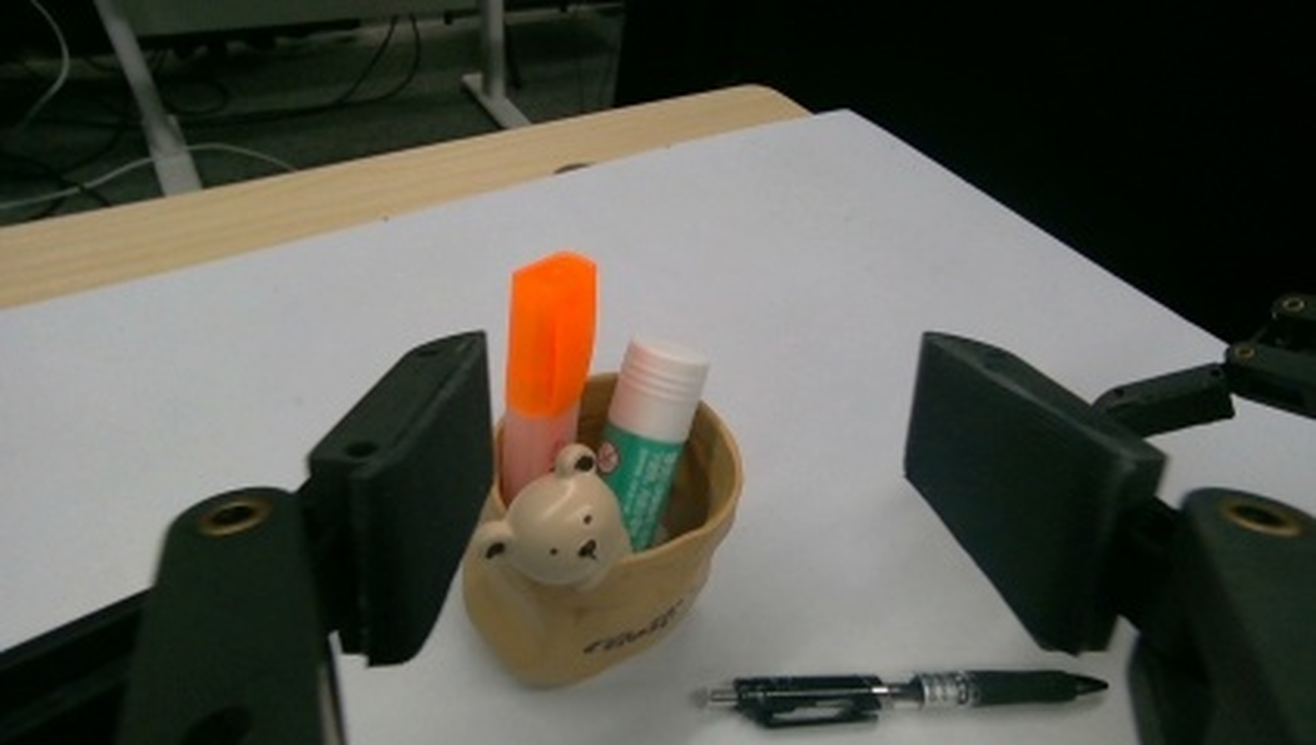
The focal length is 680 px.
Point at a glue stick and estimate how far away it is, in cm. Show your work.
Location: (665, 367)
Edge pixels: (607, 431), (678, 453)
Size in the image = √((678 - 607)² + (453 - 431)²) = 74 px
Actual size ≈ 2.2 cm
Depth = focal length × actual size / size in the image = 680 × 2.2 / 74 = 20.2 cm
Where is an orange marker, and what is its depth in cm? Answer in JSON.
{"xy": [554, 287], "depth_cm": 16.5}
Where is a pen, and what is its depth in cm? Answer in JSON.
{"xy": [814, 699], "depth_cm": 22.5}
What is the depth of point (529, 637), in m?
0.196
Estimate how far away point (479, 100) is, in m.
1.717
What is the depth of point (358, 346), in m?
0.312
